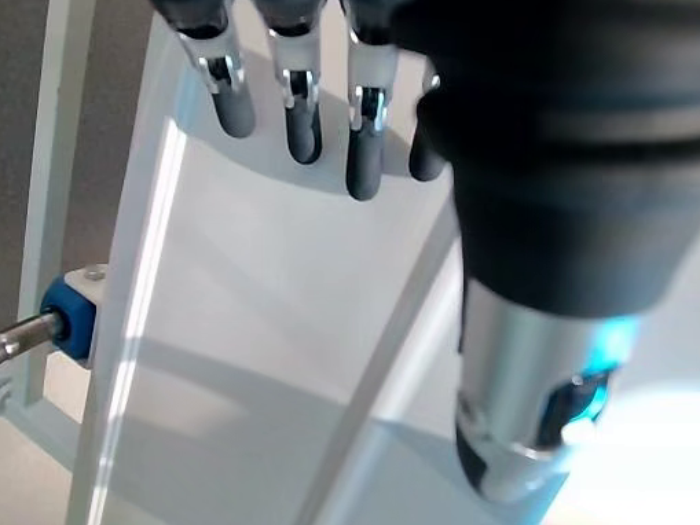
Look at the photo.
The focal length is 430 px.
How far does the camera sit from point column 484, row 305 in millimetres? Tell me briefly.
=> Point column 484, row 305 is at a depth of 69 millimetres.
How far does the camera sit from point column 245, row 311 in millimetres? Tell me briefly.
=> Point column 245, row 311 is at a depth of 198 millimetres.
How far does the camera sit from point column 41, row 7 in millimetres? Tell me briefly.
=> Point column 41, row 7 is at a depth of 471 millimetres.
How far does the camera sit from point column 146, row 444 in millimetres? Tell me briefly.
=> Point column 146, row 444 is at a depth of 236 millimetres.
